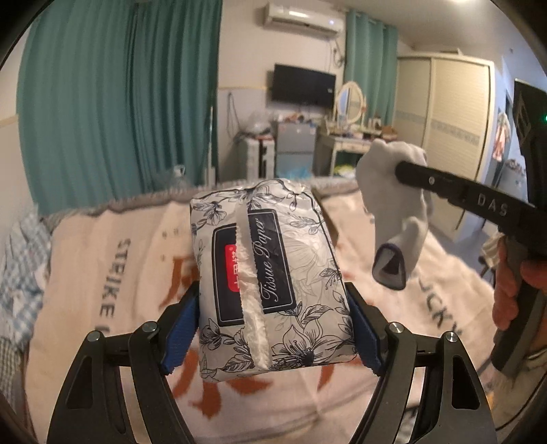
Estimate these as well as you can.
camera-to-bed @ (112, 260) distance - 41.3 cm
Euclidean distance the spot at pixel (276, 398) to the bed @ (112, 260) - 47.1 cm
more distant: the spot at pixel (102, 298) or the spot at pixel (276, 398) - The spot at pixel (102, 298)
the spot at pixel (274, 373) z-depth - 25.3 cm
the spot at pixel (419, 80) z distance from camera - 159.5 cm
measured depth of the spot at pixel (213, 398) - 21.9 cm
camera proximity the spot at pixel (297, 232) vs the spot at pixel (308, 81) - The spot at pixel (297, 232)
